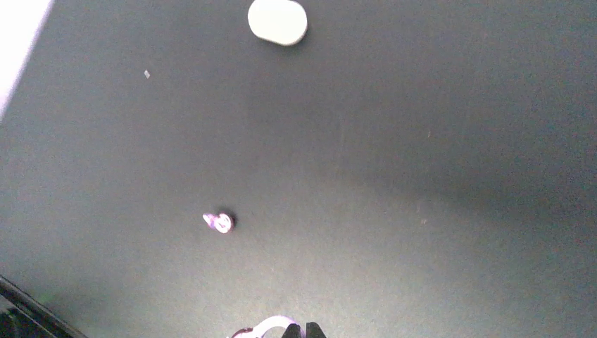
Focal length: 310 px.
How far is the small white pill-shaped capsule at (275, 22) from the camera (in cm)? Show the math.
Physical span ≈ 6.2 cm
Edges: (248, 22), (307, 22)
Span in pixels = 307 - 248 = 59 px
Distance = focal length × physical span / span in pixels = 310 × 6.2 / 59 = 32.6 cm
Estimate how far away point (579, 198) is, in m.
0.21
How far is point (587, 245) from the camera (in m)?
0.20
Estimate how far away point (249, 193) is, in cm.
29.9
